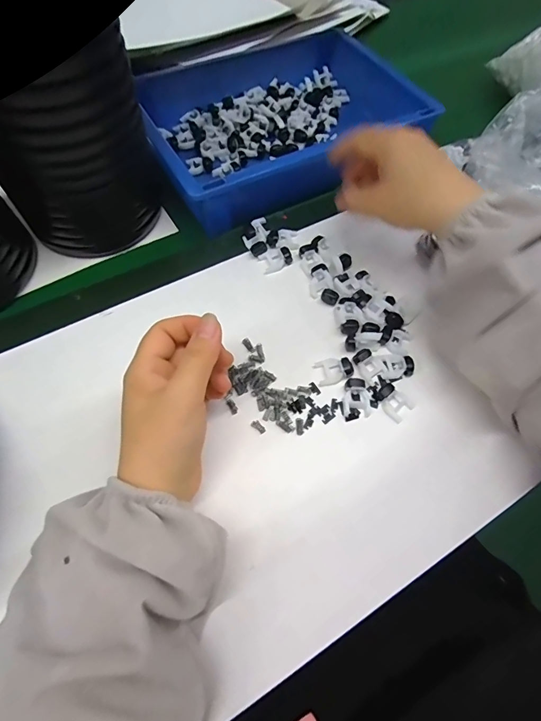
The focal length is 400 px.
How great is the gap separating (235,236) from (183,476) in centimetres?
25.9

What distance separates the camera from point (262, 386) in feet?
1.087

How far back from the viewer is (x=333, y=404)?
0.331 m

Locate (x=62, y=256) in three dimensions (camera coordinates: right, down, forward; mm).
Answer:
(-214, -107, 412)

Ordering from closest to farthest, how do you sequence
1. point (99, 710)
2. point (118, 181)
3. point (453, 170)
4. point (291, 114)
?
point (99, 710) < point (453, 170) < point (118, 181) < point (291, 114)

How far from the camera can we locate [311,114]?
514 millimetres

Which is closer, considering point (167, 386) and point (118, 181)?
point (167, 386)

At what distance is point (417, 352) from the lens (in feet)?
1.158

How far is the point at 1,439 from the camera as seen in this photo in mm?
300

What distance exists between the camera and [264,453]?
310 millimetres

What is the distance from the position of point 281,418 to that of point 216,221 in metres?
0.215

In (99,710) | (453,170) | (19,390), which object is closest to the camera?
(99,710)

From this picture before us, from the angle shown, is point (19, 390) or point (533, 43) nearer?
point (19, 390)

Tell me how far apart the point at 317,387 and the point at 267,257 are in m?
0.145

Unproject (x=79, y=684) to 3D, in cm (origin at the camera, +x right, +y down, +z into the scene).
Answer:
(-8.7, 14.7, 18.2)

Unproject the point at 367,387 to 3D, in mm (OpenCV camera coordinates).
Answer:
(82, 23, 341)

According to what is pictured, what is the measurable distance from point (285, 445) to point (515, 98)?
0.396 metres

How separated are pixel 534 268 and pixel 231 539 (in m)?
0.272

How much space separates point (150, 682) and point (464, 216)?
33.1 centimetres

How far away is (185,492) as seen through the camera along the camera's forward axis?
0.245 m

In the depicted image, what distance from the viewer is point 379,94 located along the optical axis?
0.510 meters

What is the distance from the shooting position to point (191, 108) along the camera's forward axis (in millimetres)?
501

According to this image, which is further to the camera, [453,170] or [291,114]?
[291,114]
